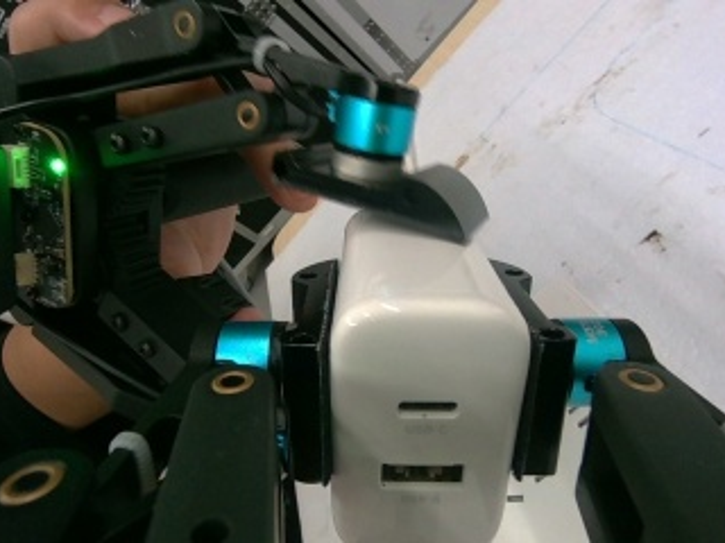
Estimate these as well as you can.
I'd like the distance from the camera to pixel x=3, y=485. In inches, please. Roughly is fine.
Around 2 inches.
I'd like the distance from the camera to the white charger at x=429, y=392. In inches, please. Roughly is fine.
Around 3 inches.
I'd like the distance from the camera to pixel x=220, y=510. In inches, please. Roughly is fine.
Around 2 inches.
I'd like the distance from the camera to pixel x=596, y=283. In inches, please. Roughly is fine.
Around 9 inches.
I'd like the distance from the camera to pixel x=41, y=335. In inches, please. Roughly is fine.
Around 5 inches.
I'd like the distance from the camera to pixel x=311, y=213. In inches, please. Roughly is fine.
Around 21 inches.
